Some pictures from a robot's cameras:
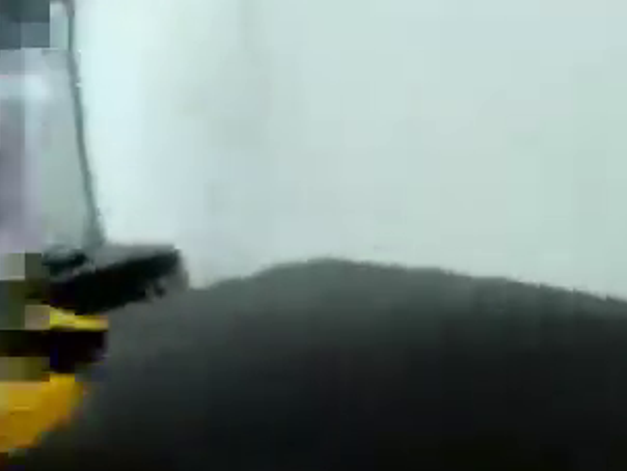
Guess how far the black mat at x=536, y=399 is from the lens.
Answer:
224 mm
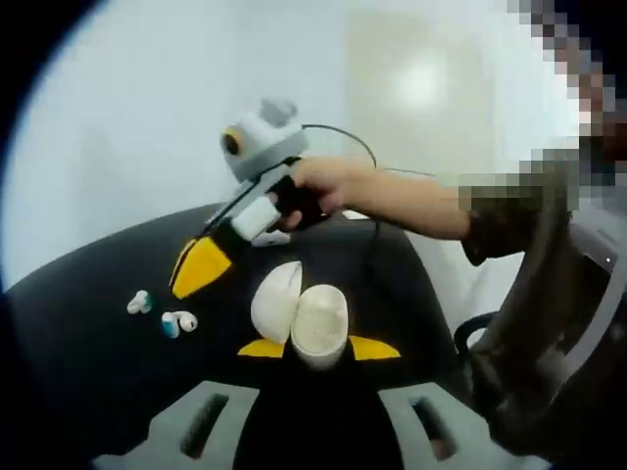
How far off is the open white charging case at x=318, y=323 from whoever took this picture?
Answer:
101 mm
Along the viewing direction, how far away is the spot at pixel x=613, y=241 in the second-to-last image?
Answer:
376 mm
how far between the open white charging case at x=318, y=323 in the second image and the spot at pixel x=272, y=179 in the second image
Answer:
116 mm
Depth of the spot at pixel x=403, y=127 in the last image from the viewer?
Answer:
628 mm
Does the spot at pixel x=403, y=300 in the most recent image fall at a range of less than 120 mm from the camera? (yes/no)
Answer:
no
